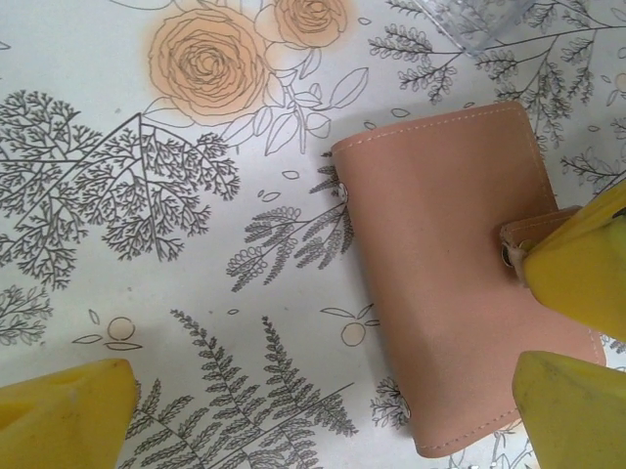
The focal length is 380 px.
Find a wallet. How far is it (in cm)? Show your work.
Pixel: (437, 186)
Edge pixels: (430, 117), (514, 420)
Apparent span = √((514 − 430)² + (420 − 117)²) = 314 px
True span ≈ 10.3 cm
Distance from the camera = focal length × true span / apparent span = 380 × 10.3 / 314 = 12.5 cm
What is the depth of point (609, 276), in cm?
8.8
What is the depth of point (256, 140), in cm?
12.9
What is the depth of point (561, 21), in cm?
16.0
